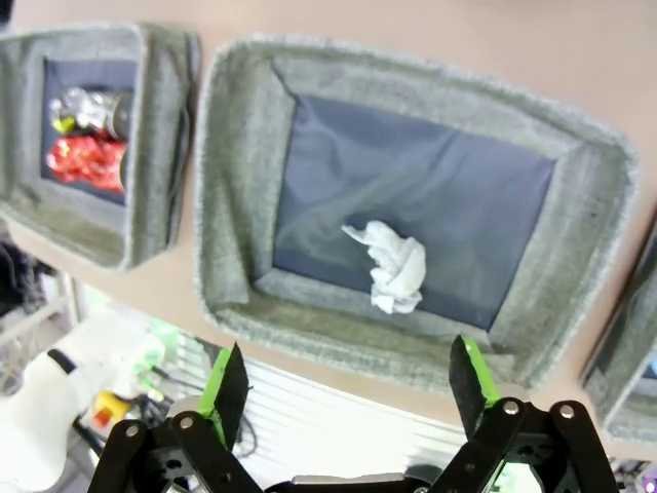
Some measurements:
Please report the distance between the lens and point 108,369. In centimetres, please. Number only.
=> 52.3
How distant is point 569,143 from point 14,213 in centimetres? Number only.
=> 58.8
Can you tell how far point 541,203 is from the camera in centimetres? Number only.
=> 26.3
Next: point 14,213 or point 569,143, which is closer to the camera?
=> point 569,143
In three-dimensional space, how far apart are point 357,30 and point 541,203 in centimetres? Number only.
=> 19.8
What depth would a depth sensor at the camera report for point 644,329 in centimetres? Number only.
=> 22.3
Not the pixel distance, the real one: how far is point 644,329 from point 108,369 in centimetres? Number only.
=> 69.4
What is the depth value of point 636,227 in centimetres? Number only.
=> 24.9
